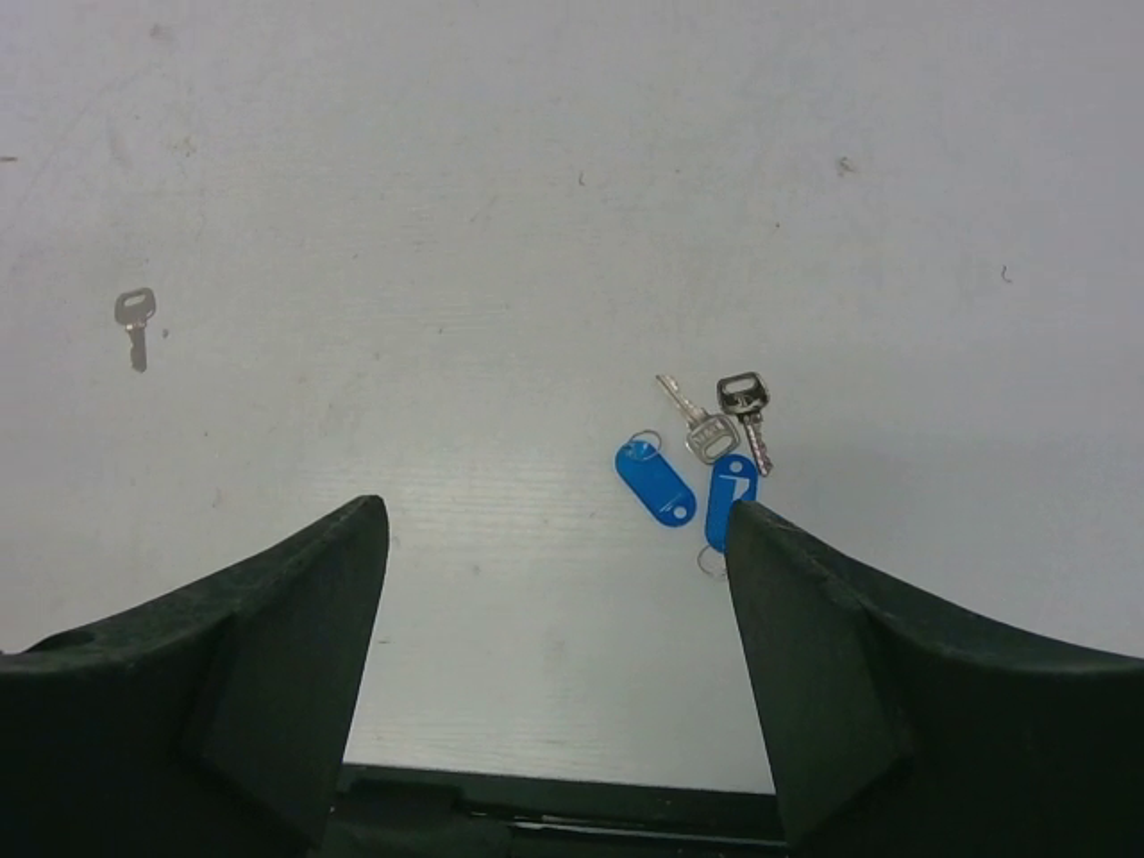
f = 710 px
Ranking the key seen at (133, 304) and the blue tag seen at (662, 490) by depth, the farther comes out as the key.
Tip to tip, the blue tag seen at (662, 490) measures about 5 centimetres.
Side to side, the width of the blue tag seen at (662, 490) is about 2 centimetres.
